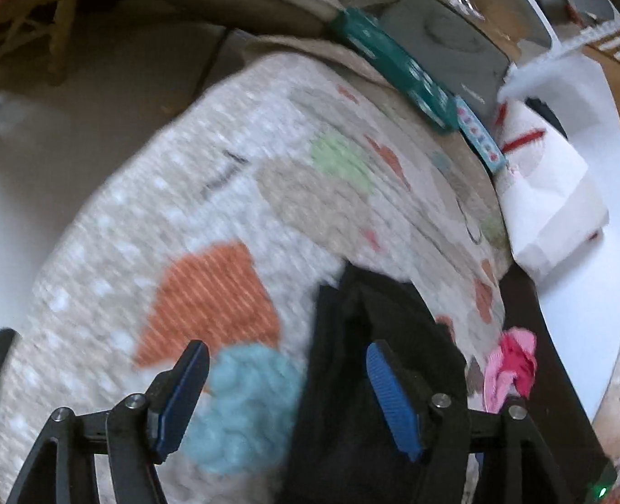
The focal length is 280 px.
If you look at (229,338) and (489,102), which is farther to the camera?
(489,102)

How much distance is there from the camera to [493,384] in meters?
0.377

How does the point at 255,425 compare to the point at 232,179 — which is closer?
the point at 255,425

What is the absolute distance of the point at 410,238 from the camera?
35.2 centimetres

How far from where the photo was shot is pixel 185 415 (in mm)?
73

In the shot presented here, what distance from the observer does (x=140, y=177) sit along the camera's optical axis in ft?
0.618

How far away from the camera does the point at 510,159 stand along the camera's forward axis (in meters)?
0.565

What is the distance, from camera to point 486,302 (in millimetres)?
456

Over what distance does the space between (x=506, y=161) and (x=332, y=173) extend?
1.982ft

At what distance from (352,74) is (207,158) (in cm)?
38.4

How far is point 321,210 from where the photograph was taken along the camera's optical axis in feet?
0.799

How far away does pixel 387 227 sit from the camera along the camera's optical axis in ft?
1.038

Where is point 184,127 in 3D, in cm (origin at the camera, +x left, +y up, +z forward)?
(11.7, 12.2, 23.0)

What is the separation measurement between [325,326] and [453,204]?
0.444 metres

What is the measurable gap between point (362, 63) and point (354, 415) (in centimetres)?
53.8

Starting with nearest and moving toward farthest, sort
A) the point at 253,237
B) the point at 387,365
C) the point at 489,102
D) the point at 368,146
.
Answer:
the point at 387,365
the point at 253,237
the point at 368,146
the point at 489,102

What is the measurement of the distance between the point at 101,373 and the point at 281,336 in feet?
0.377

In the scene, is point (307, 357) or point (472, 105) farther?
point (472, 105)

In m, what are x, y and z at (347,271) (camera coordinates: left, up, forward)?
(-0.031, -0.016, 0.232)

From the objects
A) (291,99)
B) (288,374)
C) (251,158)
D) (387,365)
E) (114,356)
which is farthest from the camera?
(291,99)

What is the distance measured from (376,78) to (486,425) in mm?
555

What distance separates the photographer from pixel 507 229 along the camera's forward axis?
1.955 feet

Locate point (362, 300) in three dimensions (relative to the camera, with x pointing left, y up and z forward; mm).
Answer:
(-41, -37, 213)
